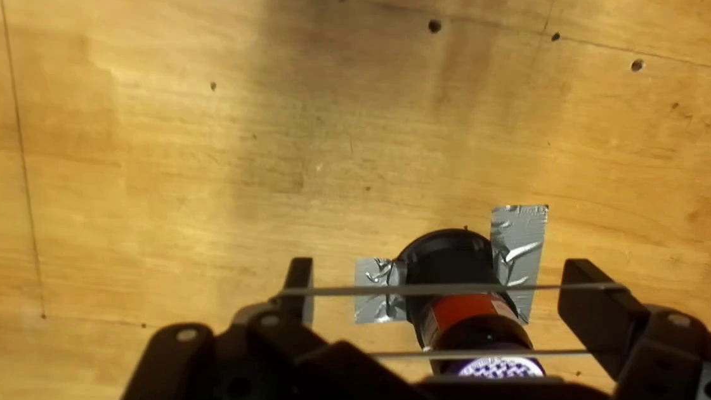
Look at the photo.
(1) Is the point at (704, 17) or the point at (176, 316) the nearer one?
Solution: The point at (704, 17)
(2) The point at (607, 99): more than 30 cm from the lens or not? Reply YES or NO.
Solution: YES
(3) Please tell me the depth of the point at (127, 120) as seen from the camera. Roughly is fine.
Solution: 35 cm
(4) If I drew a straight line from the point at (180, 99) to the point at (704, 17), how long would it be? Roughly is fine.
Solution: 39 cm
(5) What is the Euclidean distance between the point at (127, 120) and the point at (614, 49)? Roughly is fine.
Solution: 37 cm
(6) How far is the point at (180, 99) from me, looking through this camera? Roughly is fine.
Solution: 35 cm
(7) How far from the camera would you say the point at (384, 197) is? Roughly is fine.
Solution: 39 cm
